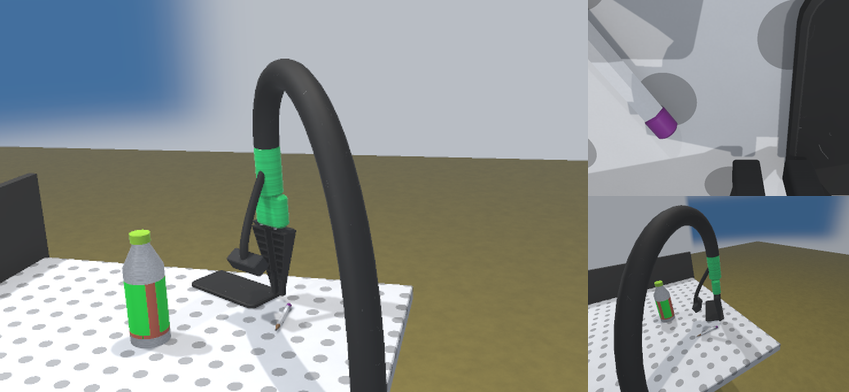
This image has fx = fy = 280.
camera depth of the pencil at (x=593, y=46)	8.0 cm
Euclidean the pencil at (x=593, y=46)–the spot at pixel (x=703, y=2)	3.3 cm
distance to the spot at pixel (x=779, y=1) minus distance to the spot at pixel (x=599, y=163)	-3.3 cm
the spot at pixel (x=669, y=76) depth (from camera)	9.3 cm
